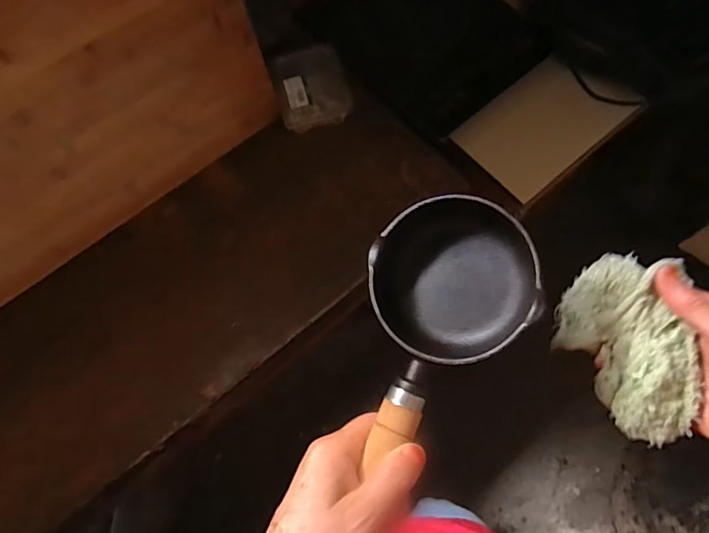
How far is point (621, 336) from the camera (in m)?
0.315
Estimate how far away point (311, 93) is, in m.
0.736
